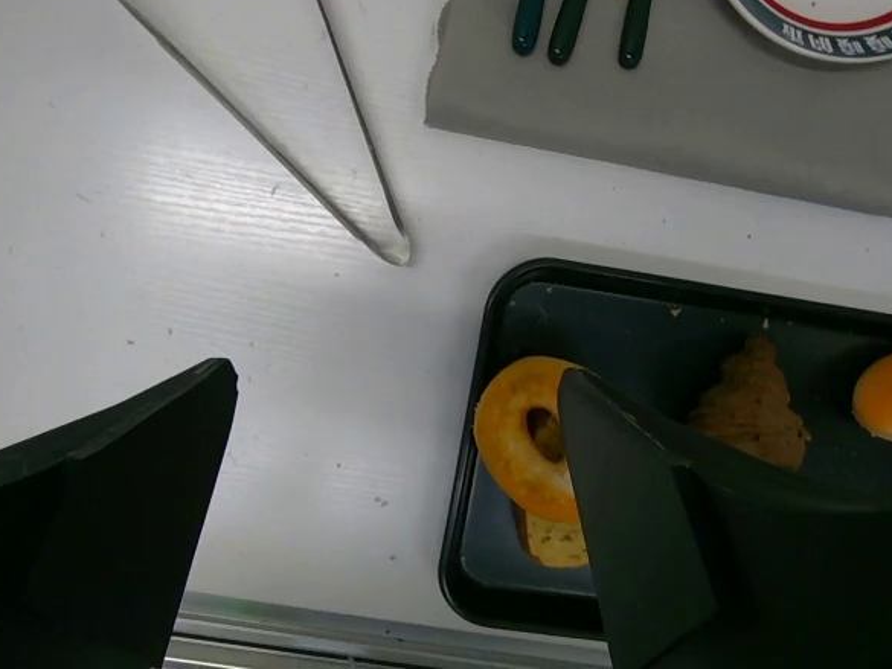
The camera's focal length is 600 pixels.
1. For the glossy orange bun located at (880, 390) to be deleted by the crop, which half of the frame should be trimmed off, right or left?
right
2. Taking x to grow rightward, would the offset dx = x_centre - x_object for the glossy orange bun be positive or negative?
negative
